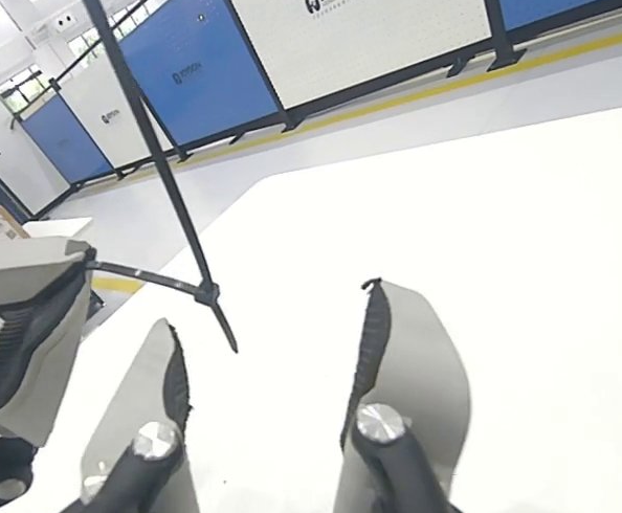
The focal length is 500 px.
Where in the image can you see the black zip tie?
(116, 65)

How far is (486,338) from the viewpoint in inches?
10.53

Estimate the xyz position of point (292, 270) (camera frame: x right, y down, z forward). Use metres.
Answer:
(-0.015, 0.017, 0.429)

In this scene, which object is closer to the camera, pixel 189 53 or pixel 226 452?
pixel 226 452

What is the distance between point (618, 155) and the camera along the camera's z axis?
352 millimetres

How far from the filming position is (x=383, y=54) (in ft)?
8.54

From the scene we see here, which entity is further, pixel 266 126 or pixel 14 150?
pixel 14 150

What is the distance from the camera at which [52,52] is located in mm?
4999

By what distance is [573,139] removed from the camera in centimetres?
39.5

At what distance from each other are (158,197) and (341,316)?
3.23 m

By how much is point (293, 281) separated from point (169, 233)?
7.846ft

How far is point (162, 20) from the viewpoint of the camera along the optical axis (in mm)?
3228

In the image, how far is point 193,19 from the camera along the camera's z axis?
308.4 cm

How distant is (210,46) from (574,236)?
3.20 metres

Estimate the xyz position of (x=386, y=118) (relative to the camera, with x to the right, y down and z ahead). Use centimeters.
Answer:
(35.9, -62.3, 242.1)

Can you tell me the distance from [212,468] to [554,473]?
18.6 centimetres

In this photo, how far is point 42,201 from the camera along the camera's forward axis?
15.685 ft

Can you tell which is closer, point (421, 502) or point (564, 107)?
point (421, 502)
